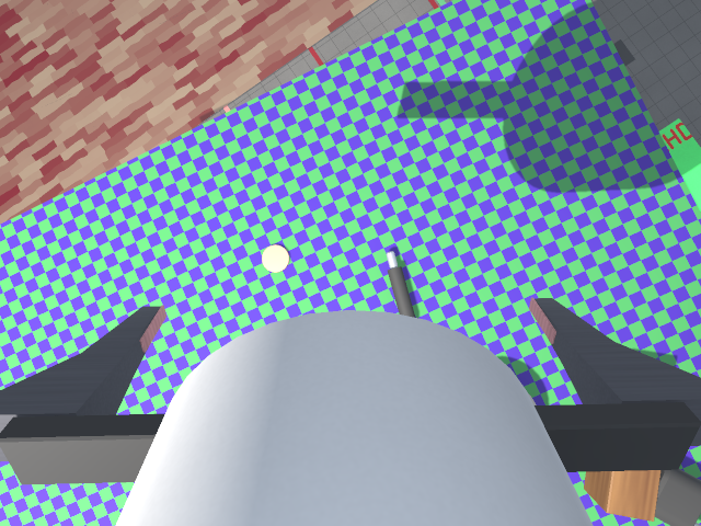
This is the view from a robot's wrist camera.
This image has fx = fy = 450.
the coin at 275,259 distance to camera - 30.0 cm
depth gap the point at 10,38 vs the point at 623,256 - 75.9 cm
distance the coin at 275,259 to the plug at 399,286 - 8.4 cm
estimated depth of the plug at 399,286 - 28.6 cm
est. distance the point at 684,96 to the point at 602,505 - 25.6 cm
Euclidean distance the point at 10,38 to the point at 379,38 - 115.8 cm
nearer to lens (the point at 602,505 / the point at 15,365) - the point at 602,505
d(the point at 623,256, the point at 130,298) - 32.5 cm
